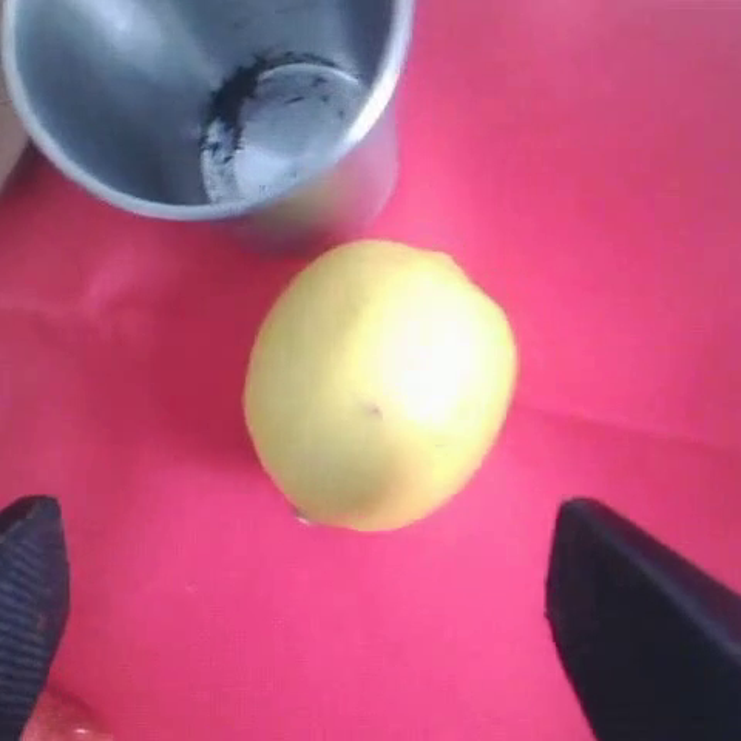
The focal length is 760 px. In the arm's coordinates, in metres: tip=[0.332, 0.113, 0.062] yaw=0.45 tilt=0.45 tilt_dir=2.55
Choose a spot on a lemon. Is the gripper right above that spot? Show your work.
Lemon: pixel (378, 378)
Spot straight below the gripper: (350, 511)
Gap right in the picture ~ 0.006 m
Gap up in the picture ~ 0.027 m
Picture right, in the arm's axes = (cos(yaw), sin(yaw)) = (cos(0.45), sin(0.45)) = (0.900, 0.435)
Picture up, in the arm's axes = (-sin(yaw), cos(yaw)) = (-0.435, 0.900)
Move = gap right * picture right + gap up * picture up = 0.006 * (0.900, 0.435) + 0.027 * (-0.435, 0.900) = (-0.006, 0.027) m
Target = tip + move = (0.332, 0.113) + (-0.006, 0.027) = (0.326, 0.140) m
Length of the move = sqrt((-0.006)**2 + 0.027**2) = 0.028 m
Lined up (within 0.02 m)? 0.028 >= 0.02, so no
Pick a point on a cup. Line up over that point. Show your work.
Cup: pixel (218, 93)
Spot straight below the gripper: (350, 511)
Gap right in the picture ~ -0.049 m
Gap up in the picture ~ 0.106 m
Picture right, in the arm's axes = (cos(yaw), sin(yaw)) = (cos(0.45), sin(0.45)) = (0.900, 0.435)
Picture up, in the arm's axes = (-sin(yaw), cos(yaw)) = (-0.435, 0.900)
Move = gap right * picture right + gap up * picture up = -0.049 * (0.900, 0.435) + 0.106 * (-0.435, 0.900) = (-0.090, 0.074) m
Target = tip + move = (0.332, 0.113) + (-0.090, 0.074) = (0.242, 0.187) m
Length of the move = sqrt((-0.090)**2 + 0.074**2) = 0.117 m
Lined up already (within 0.02 m)? 0.117 >= 0.02, so no
